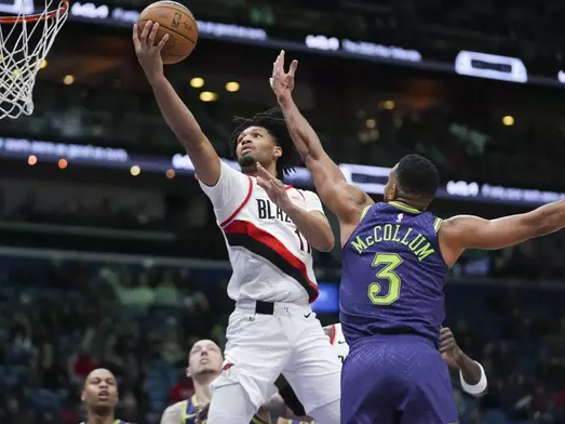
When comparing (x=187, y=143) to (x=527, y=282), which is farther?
(x=527, y=282)

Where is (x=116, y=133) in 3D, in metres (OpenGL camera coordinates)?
(-2.30, 1.08, -16.23)

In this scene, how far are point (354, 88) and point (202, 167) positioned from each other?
48.3ft

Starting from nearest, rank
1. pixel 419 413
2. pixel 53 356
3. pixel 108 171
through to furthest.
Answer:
1. pixel 419 413
2. pixel 53 356
3. pixel 108 171

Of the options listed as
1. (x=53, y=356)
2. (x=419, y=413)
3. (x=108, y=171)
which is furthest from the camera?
(x=108, y=171)

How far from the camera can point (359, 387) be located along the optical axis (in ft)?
16.3

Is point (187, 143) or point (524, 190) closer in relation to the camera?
point (187, 143)

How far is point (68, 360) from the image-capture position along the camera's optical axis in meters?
14.7

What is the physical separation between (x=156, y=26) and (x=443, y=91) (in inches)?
639

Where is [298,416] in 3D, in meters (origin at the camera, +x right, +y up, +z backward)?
(0.09, -1.10, -6.32)

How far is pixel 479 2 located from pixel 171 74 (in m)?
5.74

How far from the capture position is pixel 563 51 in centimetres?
1928

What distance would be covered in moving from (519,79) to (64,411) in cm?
910

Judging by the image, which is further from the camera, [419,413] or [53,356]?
[53,356]

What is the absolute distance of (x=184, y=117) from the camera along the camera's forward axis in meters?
5.46

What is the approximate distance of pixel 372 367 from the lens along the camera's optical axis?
496cm

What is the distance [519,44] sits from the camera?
18.9 m

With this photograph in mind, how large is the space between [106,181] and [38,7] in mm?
5171

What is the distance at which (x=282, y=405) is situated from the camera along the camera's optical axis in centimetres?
715

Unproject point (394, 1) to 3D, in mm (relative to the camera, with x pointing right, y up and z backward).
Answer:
(1831, 3425, -19081)

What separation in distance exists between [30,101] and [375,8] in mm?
11815

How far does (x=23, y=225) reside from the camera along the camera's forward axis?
634 inches

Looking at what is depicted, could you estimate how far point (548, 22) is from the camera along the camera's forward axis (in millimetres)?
20284
